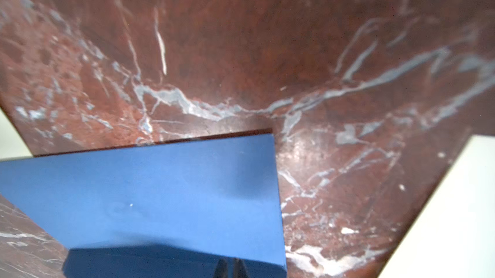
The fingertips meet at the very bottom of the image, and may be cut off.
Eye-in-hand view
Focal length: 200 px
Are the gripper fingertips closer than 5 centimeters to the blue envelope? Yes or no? No
